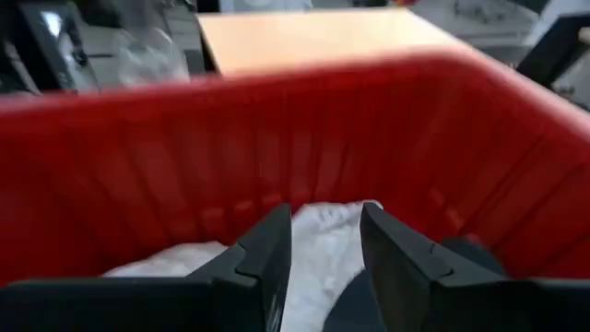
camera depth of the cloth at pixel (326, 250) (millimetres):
316
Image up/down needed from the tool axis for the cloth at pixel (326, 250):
down
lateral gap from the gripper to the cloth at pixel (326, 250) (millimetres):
22 right
